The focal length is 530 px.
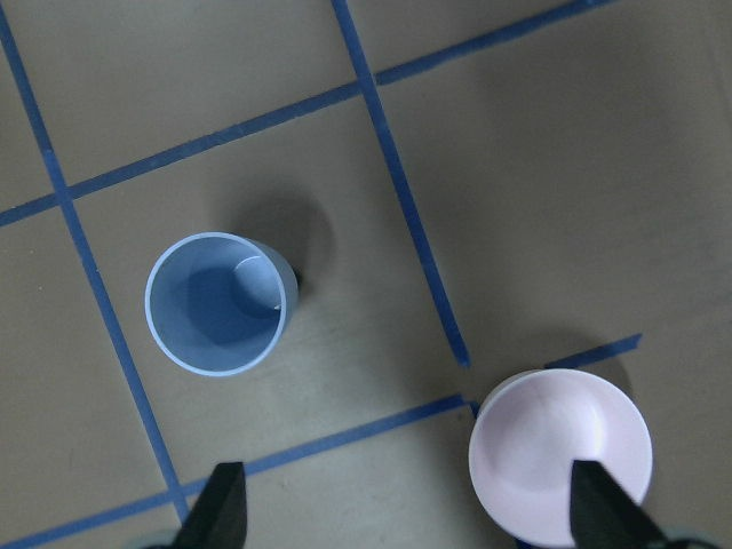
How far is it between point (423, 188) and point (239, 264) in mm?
145

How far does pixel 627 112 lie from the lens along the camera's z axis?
37.2cm

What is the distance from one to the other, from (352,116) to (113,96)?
0.17m

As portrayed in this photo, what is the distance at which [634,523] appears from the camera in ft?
0.37

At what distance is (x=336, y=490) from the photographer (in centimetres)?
40.1

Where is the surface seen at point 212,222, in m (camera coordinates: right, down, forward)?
(-0.117, -0.038, 0.389)

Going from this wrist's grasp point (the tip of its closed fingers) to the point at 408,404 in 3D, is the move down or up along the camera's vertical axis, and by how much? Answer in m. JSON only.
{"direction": "down", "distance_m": 0.039}

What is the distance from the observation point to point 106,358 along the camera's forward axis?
1.311 feet

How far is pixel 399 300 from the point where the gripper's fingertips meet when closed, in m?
0.23

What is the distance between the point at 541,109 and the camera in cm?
37.4

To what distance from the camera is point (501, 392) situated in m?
0.35

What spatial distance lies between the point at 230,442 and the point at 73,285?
16.6 centimetres

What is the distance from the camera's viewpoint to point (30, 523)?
411 mm

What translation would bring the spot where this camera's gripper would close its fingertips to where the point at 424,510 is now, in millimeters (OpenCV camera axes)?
(29, 121, 240)

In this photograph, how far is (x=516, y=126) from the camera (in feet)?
1.23

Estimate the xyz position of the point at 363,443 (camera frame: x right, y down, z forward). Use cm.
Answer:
(-0.6, 12.7, 39.8)

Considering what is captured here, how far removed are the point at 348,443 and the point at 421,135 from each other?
9.19 inches

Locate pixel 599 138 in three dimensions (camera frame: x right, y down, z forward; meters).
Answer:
(0.162, -0.095, 0.374)

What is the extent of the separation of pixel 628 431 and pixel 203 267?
30.4 cm

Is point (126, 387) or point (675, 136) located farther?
point (126, 387)

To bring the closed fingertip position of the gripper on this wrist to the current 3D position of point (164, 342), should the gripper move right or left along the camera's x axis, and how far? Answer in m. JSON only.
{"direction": "left", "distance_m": 0.128}

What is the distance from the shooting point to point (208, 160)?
38.5cm

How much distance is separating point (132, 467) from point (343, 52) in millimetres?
348
